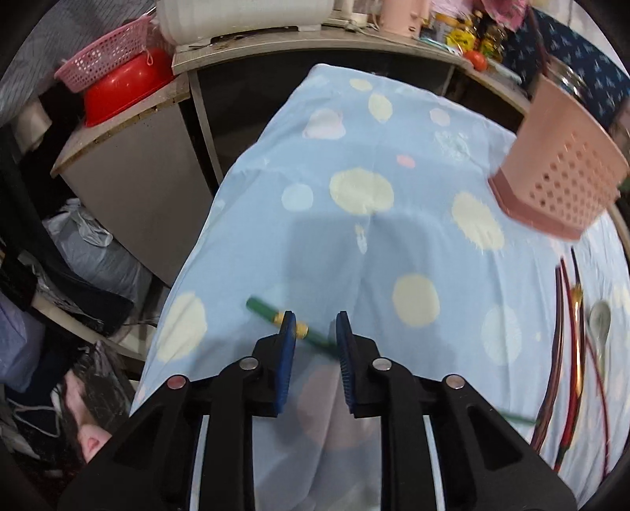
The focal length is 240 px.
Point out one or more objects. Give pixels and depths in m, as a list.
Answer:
- green chopstick [272,313]: 0.130 m

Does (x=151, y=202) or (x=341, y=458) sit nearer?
(x=341, y=458)

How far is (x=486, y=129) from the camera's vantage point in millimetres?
250

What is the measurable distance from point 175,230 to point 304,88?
0.545 meters

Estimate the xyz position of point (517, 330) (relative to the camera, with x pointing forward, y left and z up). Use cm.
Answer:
(13.0, -15.4, -5.7)

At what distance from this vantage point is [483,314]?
13.6 centimetres

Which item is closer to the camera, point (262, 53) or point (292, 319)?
point (292, 319)

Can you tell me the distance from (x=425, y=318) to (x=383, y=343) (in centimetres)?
3.2

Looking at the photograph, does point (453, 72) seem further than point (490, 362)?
Yes

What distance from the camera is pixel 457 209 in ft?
0.589

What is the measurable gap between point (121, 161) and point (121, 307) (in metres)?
0.410

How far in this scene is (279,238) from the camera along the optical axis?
155 mm

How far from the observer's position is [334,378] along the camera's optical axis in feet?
0.377

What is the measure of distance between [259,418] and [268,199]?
143 millimetres

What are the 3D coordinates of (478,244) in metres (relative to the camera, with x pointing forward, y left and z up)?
(0.164, -0.131, 0.009)

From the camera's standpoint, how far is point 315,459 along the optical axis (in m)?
0.091

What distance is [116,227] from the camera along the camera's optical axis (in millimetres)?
481

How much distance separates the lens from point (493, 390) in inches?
4.31
